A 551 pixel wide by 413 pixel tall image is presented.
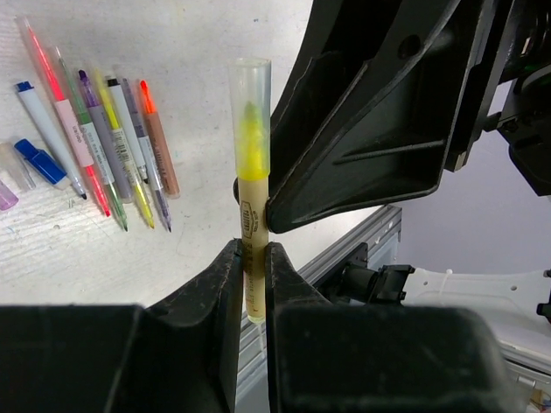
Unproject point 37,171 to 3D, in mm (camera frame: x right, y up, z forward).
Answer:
(-167, 24, 235)

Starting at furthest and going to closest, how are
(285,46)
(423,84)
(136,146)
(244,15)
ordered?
(285,46) → (244,15) → (136,146) → (423,84)

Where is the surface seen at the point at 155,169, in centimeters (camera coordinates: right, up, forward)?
(-10.5, 3.3, 29.9)

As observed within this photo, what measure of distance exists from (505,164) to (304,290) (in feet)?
2.409

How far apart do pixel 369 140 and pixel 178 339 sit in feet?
0.373

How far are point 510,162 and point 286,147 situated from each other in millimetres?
680

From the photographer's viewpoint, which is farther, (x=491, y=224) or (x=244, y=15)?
(x=491, y=224)

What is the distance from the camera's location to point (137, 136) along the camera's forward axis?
28.4 centimetres

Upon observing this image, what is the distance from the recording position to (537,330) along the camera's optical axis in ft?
1.231

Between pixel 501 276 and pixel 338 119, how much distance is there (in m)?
0.414

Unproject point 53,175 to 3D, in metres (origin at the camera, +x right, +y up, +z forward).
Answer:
(-0.154, 0.022, 0.233)

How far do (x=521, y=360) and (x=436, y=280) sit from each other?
426 mm

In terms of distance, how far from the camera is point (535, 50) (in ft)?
0.575

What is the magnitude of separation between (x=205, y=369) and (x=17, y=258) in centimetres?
24.5

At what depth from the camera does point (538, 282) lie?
38.9cm

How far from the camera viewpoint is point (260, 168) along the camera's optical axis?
0.118 metres

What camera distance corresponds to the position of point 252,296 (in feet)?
0.471

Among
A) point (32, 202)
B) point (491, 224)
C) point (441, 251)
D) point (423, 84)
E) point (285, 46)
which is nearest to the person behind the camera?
point (423, 84)

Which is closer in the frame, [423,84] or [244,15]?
[423,84]

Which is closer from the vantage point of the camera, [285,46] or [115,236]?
[115,236]

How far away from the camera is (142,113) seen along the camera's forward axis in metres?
0.288

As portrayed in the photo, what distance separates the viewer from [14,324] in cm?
3.3

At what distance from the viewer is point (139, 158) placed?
28.7 cm
